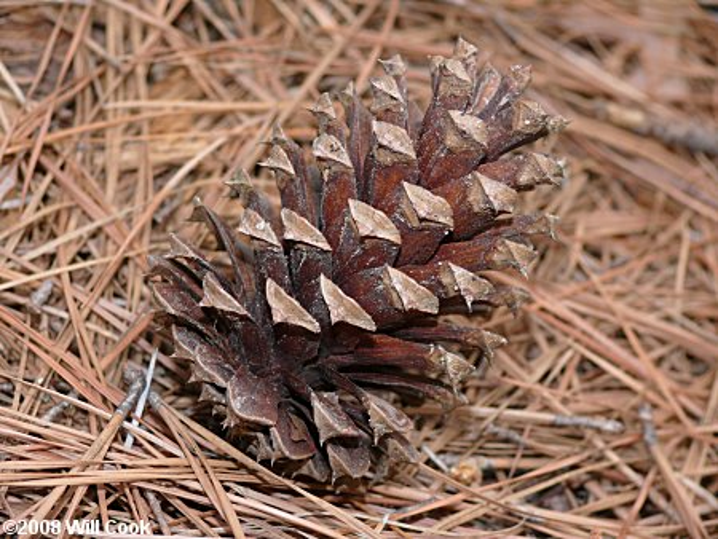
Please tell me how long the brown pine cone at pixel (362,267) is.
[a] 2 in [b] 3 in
b
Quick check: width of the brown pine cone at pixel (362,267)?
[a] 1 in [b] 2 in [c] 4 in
b
